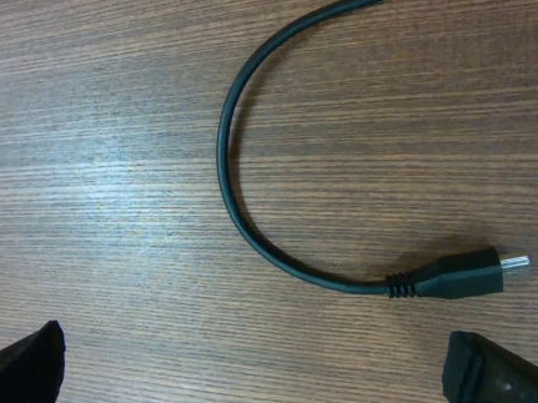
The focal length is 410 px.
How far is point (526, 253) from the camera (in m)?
0.160
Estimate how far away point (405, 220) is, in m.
0.173
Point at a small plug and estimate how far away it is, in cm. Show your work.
Pixel: (462, 276)
Opposite edges: (389, 289), (530, 263)
Size in the image = √((530 - 389)² + (289 - 263)²) = 143 px
Physical size ≈ 5.5 cm
Depth = focal length × physical size / size in the image = 410 × 5.5 / 143 = 15.8 cm
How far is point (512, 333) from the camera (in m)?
0.161
